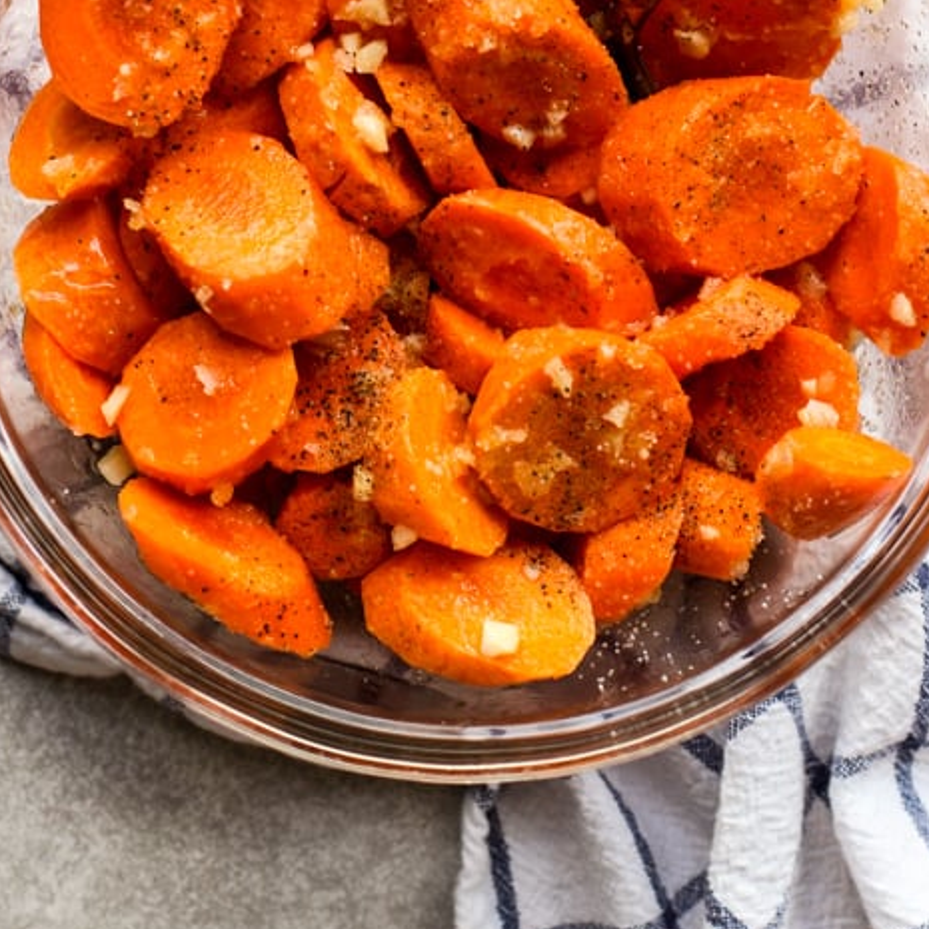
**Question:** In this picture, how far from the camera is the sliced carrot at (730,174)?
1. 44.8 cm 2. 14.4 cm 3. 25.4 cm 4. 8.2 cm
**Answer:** 1

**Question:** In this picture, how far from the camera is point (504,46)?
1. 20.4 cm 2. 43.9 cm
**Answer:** 2

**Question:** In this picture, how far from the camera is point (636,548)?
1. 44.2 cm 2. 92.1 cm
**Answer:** 1

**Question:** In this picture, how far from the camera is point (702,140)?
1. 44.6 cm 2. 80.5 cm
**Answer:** 1

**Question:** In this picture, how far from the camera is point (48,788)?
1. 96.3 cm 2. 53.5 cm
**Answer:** 2

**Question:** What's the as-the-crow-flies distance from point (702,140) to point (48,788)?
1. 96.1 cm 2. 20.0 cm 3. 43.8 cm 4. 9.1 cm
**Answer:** 2

